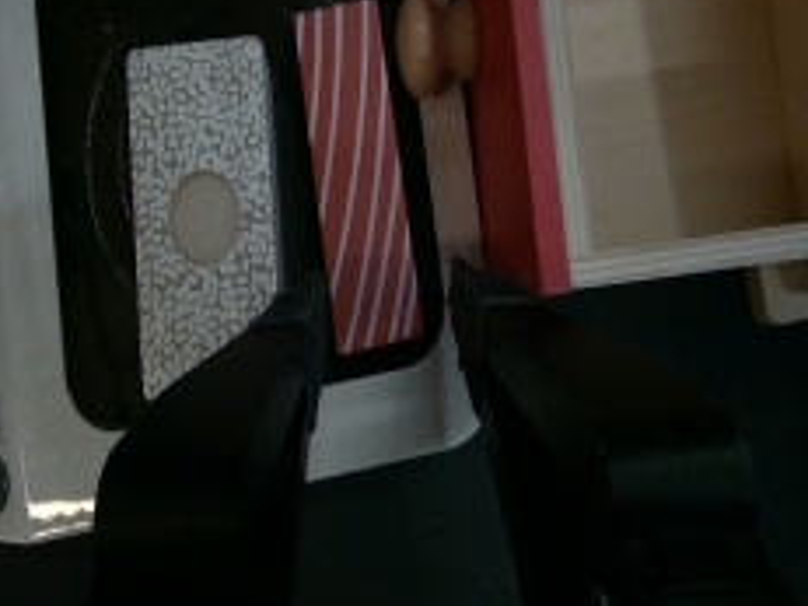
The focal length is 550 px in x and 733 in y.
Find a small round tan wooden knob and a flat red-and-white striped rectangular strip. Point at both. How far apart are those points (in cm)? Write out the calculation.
Small round tan wooden knob: pixel (435, 36), depth ≈ 15.9 cm
Flat red-and-white striped rectangular strip: pixel (358, 176), depth ≈ 16.3 cm
Difference in the image plane ≈ 3.7 cm
Depth difference = 16.3 - 15.9 = 0.4 cm
Straight-line distance = √(difference in the image plane² + depth difference²) = √(3.7² + 0.4²) = 3.7 cm
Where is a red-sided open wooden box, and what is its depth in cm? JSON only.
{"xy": [648, 47], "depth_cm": 20.1}
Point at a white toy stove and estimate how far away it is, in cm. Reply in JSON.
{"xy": [36, 204], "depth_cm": 16.8}
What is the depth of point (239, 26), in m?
0.183
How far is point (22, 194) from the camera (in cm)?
16.8
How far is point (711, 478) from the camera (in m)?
0.071
